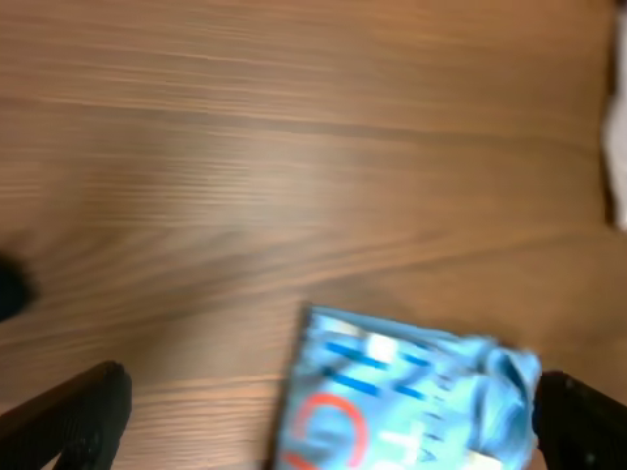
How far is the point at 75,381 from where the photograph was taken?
8.1cm

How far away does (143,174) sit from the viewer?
1.065 feet

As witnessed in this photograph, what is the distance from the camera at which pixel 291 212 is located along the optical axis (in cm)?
35.7

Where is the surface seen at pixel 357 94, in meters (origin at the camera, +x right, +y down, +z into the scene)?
(0.038, -0.123, 0.369)

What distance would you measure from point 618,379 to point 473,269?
24.5 centimetres

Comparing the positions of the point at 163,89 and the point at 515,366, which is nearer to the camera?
the point at 163,89

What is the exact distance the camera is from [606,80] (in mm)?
447

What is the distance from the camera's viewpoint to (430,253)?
1.294ft

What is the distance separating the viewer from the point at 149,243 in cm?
32.8

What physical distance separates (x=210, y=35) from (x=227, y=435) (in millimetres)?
320

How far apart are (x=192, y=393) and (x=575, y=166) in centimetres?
43.8

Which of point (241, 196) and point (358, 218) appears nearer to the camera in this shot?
point (241, 196)

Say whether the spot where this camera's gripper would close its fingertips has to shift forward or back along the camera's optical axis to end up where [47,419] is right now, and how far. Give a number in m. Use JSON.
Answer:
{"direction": "back", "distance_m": 0.024}

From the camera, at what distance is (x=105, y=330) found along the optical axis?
1.055ft

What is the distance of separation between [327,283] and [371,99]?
0.17 metres

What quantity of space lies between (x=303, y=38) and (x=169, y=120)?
0.427 feet

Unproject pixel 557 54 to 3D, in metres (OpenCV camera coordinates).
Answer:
(0.255, -0.189, 0.428)

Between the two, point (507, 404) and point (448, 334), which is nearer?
point (507, 404)

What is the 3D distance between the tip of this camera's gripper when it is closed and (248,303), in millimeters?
262

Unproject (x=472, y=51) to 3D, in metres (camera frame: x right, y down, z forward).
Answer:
(0.153, -0.177, 0.400)

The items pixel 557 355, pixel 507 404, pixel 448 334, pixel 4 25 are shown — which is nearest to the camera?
pixel 4 25

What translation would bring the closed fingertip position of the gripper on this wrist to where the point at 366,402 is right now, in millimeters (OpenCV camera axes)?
(37, 94, 225)

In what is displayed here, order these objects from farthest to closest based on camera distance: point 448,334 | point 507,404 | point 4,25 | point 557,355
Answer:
point 557,355 → point 448,334 → point 507,404 → point 4,25

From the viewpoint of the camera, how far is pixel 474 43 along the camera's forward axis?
1.311 feet

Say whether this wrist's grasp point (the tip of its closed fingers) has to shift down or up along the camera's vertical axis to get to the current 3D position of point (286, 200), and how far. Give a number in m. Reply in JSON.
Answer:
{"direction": "up", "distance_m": 0.063}

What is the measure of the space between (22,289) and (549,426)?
325mm

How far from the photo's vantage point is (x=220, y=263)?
1.124 ft
